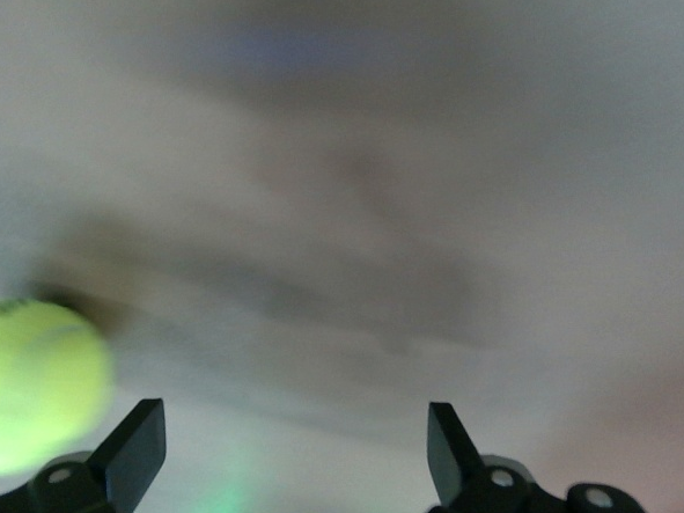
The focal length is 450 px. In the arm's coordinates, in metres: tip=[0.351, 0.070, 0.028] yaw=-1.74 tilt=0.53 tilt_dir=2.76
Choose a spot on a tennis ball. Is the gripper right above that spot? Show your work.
Tennis ball: at (32, 360)
Going straight down, the gripper lands at: (313, 340)
Gap right in the picture ≈ -0.098 m
Gap up in the picture ≈ 0.017 m, after correcting for the viewing angle (in raw pixels, the point is below the landing spot)
Picture right, in the arm's axes = (cos(yaw), sin(yaw)) = (cos(-1.74), sin(-1.74)) = (-0.168, -0.986)
Picture up, in the arm's axes = (-sin(yaw), cos(yaw)) = (0.986, -0.168)
Move = gap right × picture right + gap up × picture up = -0.098 × (-0.168, -0.986) + 0.017 × (0.986, -0.168) = (0.033, 0.094) m
New position = tip + move = (0.351, 0.070) + (0.033, 0.094) = (0.384, 0.164) m
Distance to move = √(0.033² + 0.094²) = 0.100 m
Lined up (within 0.02 m)? 0.100 ≥ 0.02, so no
